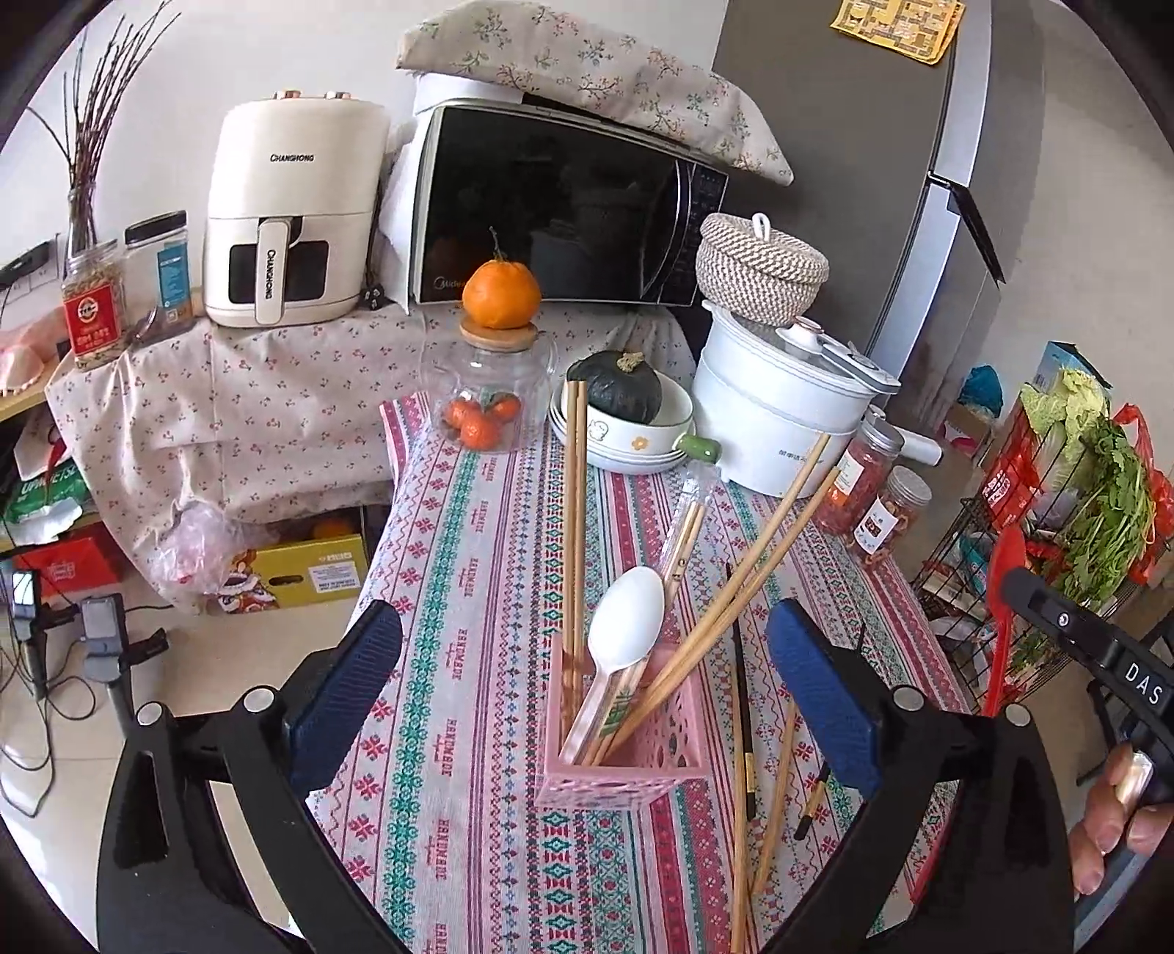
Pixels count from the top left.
The dark squash: how long (mm)? Leave out the unit.
105

I want to know how far the white spoon is from the camera. Give it in mm. Leave out the unit.
208

Of the two, the pink utensil holder and the dark squash, which one is farther back?
dark squash

